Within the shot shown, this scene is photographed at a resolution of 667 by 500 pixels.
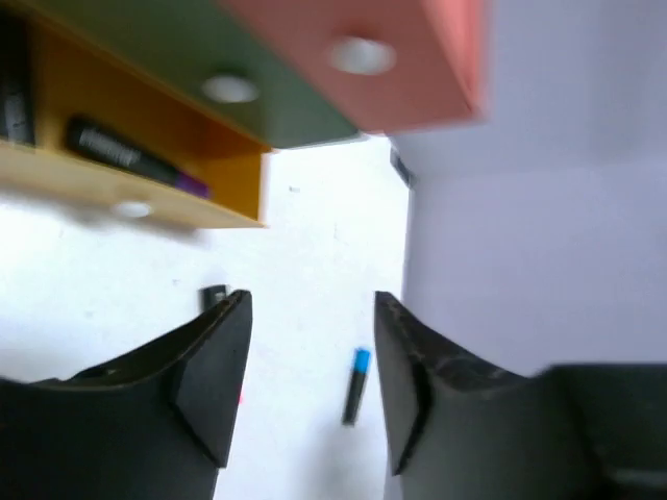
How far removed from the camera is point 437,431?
0.205 ft

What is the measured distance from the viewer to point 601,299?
66.8cm

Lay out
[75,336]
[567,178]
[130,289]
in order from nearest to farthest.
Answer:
[75,336] → [130,289] → [567,178]

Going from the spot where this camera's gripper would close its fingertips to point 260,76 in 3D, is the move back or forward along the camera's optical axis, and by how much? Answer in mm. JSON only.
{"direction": "forward", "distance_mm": 55}

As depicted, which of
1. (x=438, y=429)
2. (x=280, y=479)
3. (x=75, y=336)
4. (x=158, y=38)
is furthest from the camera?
(x=280, y=479)

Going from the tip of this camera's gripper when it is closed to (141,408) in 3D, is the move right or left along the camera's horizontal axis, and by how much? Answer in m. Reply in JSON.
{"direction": "left", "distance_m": 0.023}

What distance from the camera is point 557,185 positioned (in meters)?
0.755

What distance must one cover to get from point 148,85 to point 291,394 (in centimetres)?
32.4

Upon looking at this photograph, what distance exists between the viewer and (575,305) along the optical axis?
68.2 centimetres

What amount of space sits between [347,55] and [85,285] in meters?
0.207

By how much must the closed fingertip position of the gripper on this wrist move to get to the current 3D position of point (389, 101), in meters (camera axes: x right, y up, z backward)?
(0.040, 0.099, -0.070)

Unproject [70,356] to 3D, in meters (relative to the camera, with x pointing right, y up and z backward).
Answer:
(-0.155, -0.062, -0.246)

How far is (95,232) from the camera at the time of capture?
261mm

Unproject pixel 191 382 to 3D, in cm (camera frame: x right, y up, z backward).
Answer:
(-2.8, -2.7, -8.5)

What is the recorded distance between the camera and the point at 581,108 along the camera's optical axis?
24.11 inches

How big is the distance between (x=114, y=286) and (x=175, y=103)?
5.68 inches

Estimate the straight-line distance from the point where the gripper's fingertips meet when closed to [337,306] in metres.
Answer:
0.388

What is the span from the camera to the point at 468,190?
835 mm

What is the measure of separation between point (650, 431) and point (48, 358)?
0.280 meters

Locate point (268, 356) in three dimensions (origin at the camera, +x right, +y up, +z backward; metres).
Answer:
(-0.057, -0.103, -0.409)

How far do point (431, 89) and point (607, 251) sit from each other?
642 millimetres

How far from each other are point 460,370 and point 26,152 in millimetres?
190

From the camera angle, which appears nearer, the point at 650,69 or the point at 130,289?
the point at 130,289

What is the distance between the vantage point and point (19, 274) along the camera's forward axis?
0.223 meters

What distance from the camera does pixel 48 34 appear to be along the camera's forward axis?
23.3 cm

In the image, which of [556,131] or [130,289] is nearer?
[130,289]

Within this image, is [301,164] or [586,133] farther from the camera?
[586,133]
